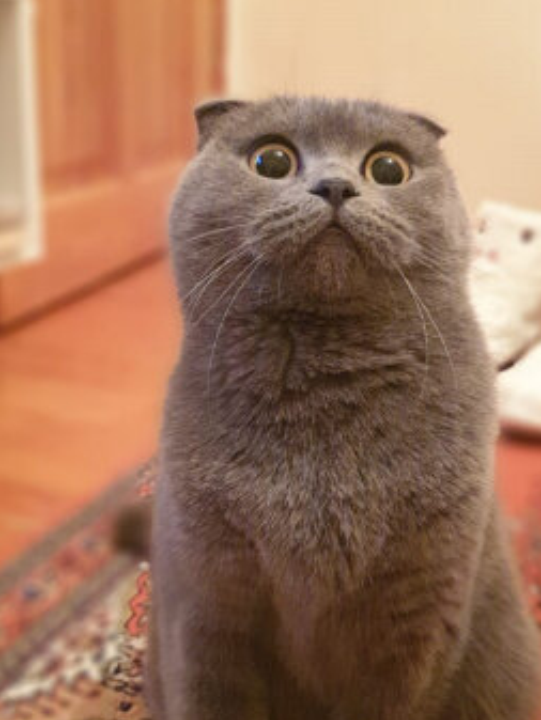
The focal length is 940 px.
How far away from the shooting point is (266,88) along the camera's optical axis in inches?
19.3

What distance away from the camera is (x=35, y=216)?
1464mm

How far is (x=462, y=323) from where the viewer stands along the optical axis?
419 mm

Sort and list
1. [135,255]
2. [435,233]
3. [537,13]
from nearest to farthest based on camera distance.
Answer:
[435,233] < [537,13] < [135,255]

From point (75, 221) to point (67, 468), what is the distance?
79 centimetres

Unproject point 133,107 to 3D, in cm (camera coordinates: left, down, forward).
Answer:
(31, -57, 213)

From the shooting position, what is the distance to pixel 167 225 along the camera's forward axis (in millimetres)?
431

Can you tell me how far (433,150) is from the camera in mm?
410

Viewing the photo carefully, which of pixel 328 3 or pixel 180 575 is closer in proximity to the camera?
pixel 180 575

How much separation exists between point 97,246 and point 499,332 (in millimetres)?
1598

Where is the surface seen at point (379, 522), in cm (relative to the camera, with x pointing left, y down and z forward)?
(-5, 7, 41)

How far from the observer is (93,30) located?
205 centimetres

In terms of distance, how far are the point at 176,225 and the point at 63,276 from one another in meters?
1.63

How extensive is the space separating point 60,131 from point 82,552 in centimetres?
114

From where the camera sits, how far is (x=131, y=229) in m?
1.86

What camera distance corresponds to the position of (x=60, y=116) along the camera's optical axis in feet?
6.53

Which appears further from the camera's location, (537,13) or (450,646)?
(537,13)

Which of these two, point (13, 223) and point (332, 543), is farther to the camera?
point (13, 223)

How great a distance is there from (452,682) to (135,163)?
1.81 metres

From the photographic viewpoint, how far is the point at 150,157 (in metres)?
2.06

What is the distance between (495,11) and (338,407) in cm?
29

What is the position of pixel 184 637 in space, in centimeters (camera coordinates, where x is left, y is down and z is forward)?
(4, 13, 44)

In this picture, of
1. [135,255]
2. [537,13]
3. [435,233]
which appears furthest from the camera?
[135,255]
